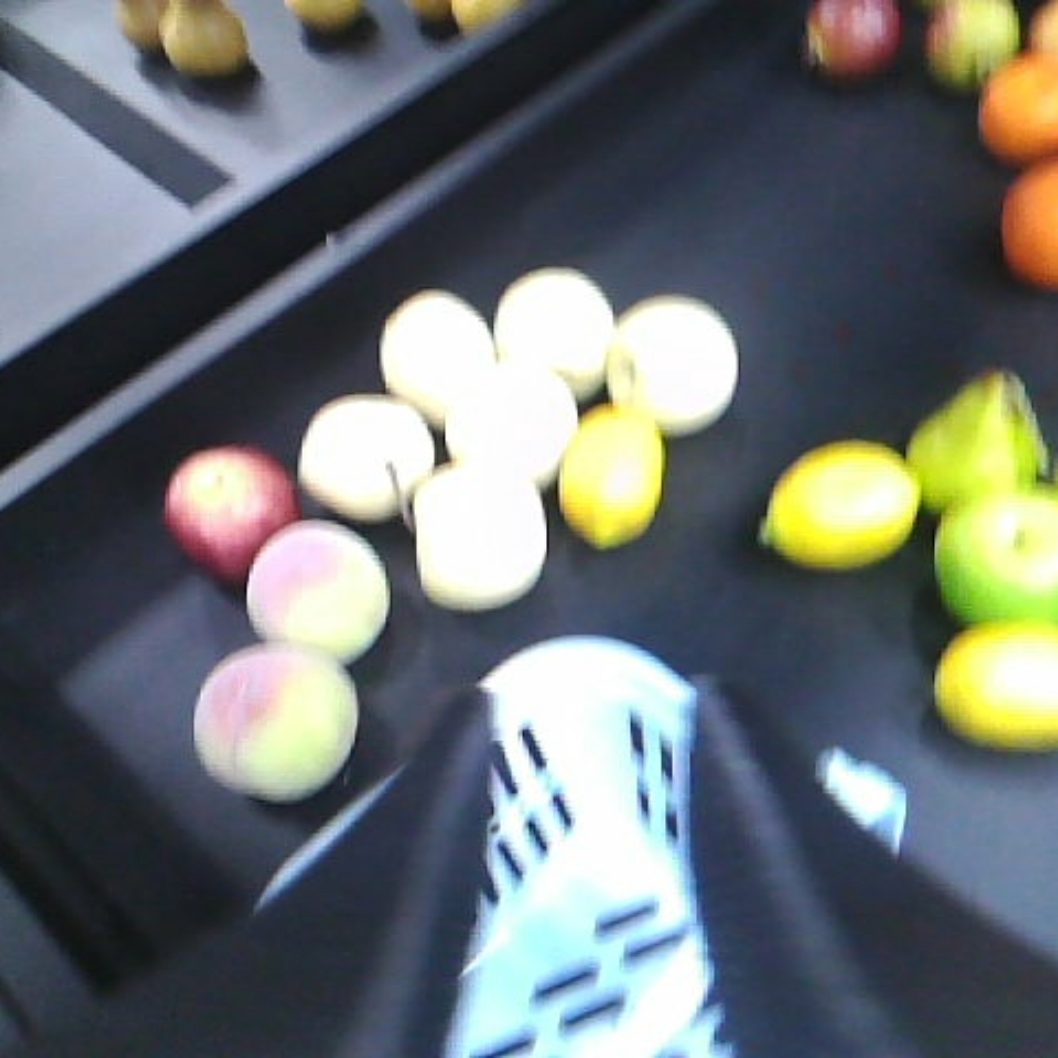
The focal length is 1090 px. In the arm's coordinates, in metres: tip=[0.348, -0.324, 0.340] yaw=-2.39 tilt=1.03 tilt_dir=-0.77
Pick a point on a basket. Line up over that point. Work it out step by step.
Basket: at (578, 884)
Spot straight below the gripper: below the image
Error right in the image ≈ -0.036 m
Error up in the image ≈ 0.116 m
Image right, in the arm's axes = (cos(yaw), sin(yaw)) = (cos(-2.39), sin(-2.39)) = (-0.731, -0.683)
Image up, in the arm's axes = (-sin(yaw), cos(yaw)) = (0.683, -0.731)
Move = error right * image right + error up * image up = -0.036 * (-0.731, -0.683) + 0.116 * (0.683, -0.731) = (0.106, -0.060) m
Goal = tip + move = (0.348, -0.324) + (0.106, -0.060) = (0.454, -0.384) m
Distance to move = sqrt(0.106^2 + (-0.060)^2) = 0.122 m
Already lined up (within 0.02 m)? 0.122 >= 0.02, so no
